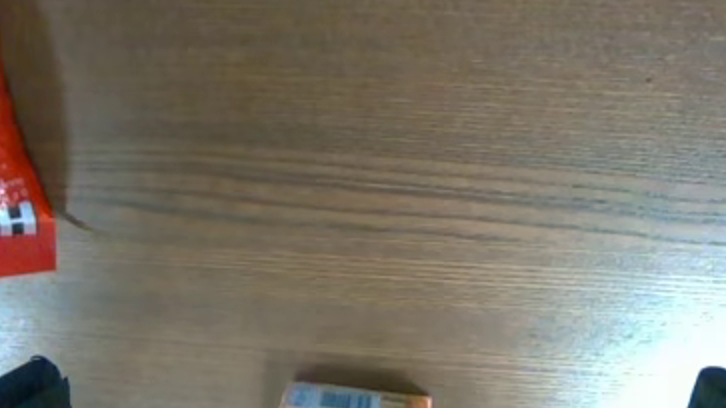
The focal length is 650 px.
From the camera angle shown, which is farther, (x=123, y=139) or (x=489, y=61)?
(x=123, y=139)

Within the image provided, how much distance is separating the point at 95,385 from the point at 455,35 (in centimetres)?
26.3

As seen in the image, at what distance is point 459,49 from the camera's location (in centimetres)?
28.5

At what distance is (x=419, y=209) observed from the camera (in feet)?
1.01

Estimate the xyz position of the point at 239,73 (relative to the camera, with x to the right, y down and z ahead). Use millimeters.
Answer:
(-57, -61, 299)

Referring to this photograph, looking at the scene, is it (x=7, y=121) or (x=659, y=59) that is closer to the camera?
(x=659, y=59)

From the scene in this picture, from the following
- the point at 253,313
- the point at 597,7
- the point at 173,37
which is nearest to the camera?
the point at 597,7

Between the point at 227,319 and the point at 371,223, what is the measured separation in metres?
0.09

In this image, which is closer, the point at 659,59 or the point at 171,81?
the point at 659,59

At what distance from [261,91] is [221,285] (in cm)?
10.1

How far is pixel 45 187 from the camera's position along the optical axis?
32.5cm

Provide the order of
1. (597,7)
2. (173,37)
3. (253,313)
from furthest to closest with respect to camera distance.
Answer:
(253,313), (173,37), (597,7)

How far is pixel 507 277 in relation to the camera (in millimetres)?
314

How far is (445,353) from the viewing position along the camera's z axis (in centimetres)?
33.0

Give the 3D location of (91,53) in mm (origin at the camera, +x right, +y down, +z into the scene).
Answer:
(-128, -71, 303)

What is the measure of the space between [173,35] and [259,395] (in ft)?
0.62

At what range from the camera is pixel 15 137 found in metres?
0.30

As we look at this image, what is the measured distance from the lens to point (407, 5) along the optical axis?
0.926 feet

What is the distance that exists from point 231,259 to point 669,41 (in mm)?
227

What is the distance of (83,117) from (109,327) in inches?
4.37

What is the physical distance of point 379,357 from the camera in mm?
334

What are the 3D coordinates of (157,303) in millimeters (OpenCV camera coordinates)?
(-105, 50, 338)

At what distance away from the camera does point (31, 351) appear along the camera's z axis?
35.4cm
